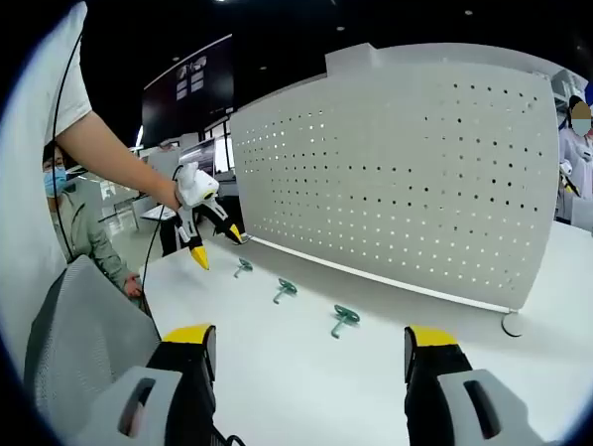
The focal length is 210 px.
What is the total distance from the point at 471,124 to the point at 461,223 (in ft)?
0.464

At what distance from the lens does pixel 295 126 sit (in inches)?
15.30

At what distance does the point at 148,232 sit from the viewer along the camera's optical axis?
329.0 cm

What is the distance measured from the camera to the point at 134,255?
7.635 ft

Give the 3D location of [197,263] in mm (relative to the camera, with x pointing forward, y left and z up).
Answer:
(508, 263, -106)

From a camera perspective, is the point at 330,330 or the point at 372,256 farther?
the point at 372,256

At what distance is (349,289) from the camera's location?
13.90 inches

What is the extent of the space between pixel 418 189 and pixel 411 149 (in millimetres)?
60

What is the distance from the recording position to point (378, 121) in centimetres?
27.7

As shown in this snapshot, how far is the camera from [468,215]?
22.3 cm

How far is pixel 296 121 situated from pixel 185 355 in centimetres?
40.7

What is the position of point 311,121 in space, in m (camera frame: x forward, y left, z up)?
(0.359, -0.027, 0.189)

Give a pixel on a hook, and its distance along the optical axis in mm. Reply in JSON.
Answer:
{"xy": [344, 320], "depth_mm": 281}

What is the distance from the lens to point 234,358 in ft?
0.756

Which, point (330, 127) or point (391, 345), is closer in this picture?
point (391, 345)

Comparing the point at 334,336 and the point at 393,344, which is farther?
the point at 334,336

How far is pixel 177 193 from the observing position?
0.367 meters

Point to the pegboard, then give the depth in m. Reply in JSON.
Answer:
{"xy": [405, 174], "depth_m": 0.277}

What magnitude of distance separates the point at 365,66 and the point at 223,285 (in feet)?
9.883

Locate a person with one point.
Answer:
(77, 235)
